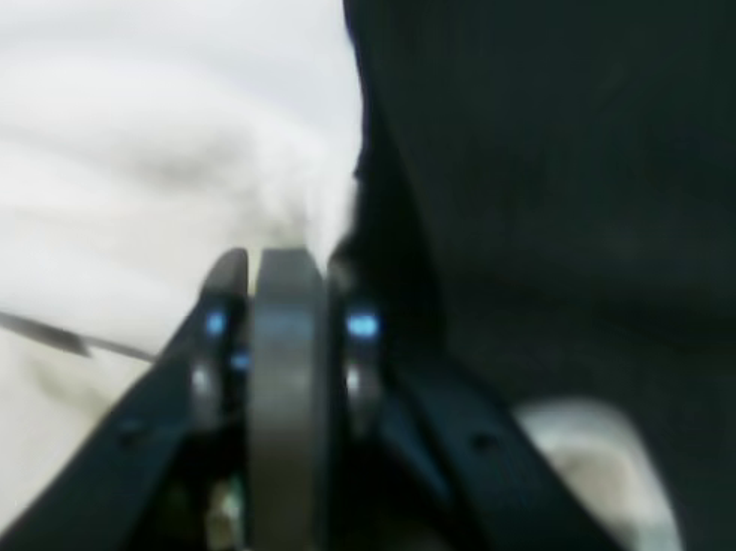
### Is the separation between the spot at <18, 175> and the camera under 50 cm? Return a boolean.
True

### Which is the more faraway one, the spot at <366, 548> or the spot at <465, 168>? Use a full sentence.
Looking at the spot at <366, 548> and the spot at <465, 168>, the one further back is the spot at <465, 168>.

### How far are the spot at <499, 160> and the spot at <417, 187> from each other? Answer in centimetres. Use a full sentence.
The 3D distance between the spot at <499, 160> and the spot at <417, 187> comes to 1.8 cm.

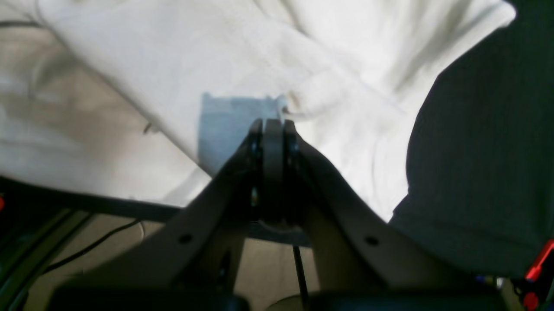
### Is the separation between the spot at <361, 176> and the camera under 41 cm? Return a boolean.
True

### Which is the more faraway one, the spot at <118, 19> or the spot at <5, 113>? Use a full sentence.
Looking at the spot at <118, 19> and the spot at <5, 113>, the one further back is the spot at <5, 113>.

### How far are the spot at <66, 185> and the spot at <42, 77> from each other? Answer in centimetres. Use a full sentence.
The 3D distance between the spot at <66, 185> and the spot at <42, 77> comes to 7.9 cm.

